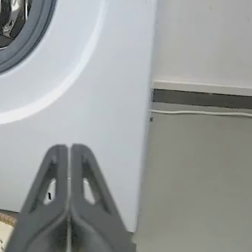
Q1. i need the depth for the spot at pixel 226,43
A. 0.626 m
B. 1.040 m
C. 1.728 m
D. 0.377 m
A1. B

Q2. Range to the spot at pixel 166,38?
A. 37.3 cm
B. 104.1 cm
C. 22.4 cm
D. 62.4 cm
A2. B

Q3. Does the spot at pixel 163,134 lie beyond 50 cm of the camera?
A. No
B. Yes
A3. B

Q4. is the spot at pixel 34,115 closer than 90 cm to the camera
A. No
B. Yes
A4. B

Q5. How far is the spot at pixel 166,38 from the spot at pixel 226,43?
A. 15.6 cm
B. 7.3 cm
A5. A

